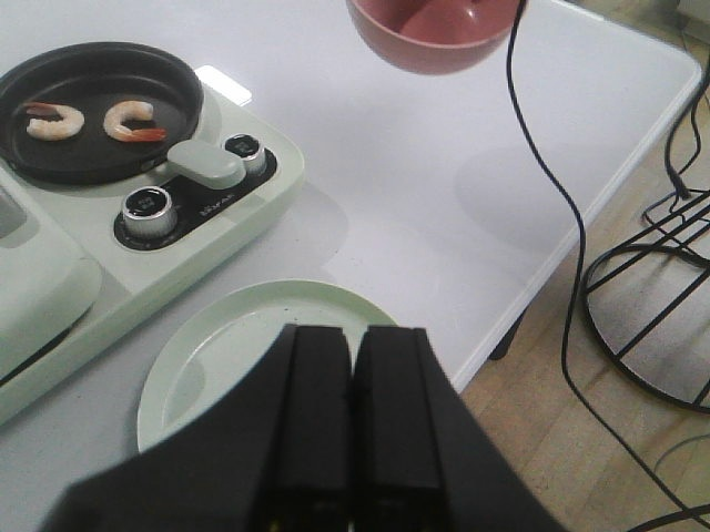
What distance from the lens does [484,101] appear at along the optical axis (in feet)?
1.983

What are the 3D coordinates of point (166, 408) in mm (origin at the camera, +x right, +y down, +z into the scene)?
(-123, 109, 357)

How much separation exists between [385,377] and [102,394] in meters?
0.333

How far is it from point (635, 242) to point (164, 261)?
1506mm

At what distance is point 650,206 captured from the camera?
1.686 meters

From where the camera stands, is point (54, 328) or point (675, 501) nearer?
point (54, 328)

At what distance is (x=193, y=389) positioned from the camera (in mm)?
367

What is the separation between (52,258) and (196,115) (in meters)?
0.182

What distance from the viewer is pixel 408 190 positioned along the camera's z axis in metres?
0.509

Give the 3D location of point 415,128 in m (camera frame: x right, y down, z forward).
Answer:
(0.062, -0.118, 0.567)

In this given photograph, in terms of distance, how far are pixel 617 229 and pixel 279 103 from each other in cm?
135.5

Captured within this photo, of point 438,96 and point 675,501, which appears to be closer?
point 438,96

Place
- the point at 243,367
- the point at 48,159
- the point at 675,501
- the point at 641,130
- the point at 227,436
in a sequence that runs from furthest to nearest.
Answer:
the point at 675,501 → the point at 641,130 → the point at 48,159 → the point at 243,367 → the point at 227,436

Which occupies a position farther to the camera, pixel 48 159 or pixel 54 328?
pixel 48 159

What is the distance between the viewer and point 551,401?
1.249 m

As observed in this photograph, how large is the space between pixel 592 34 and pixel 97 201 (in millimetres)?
634

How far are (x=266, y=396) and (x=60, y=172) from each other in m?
0.370

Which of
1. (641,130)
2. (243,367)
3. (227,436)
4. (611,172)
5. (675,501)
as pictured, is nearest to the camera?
(227,436)

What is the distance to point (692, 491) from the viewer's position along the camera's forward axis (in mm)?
1141

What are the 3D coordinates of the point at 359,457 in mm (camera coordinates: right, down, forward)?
(1, 31, 78)

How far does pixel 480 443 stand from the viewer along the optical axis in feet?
0.258

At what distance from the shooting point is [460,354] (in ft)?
1.332

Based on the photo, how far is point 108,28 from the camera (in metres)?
0.651
